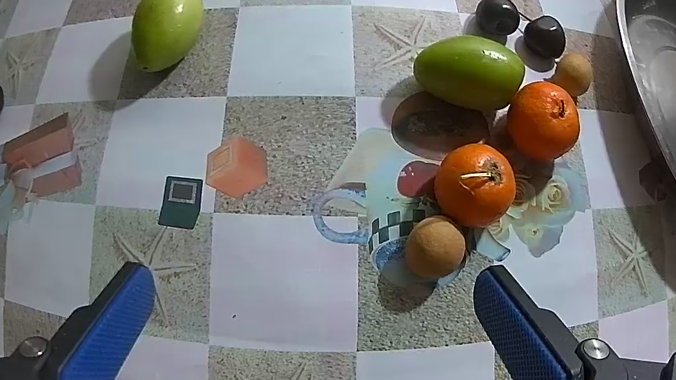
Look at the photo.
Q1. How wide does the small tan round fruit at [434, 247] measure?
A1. 2.7 centimetres

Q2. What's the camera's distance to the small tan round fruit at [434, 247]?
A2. 14.8 centimetres

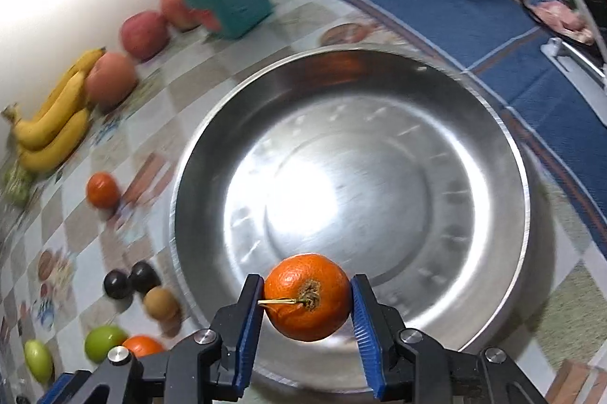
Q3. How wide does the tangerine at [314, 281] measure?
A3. 3.3 centimetres

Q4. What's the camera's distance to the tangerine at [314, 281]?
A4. 10.4 centimetres

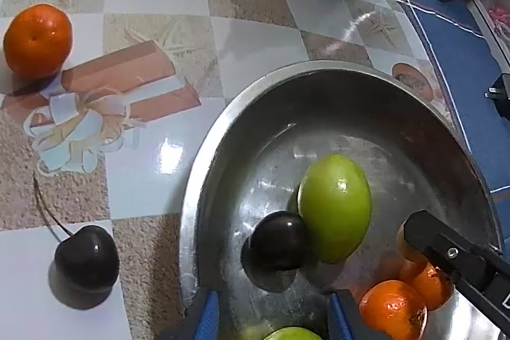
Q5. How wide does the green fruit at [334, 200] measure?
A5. 3.6 centimetres

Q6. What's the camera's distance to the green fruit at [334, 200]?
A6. 17.0 centimetres

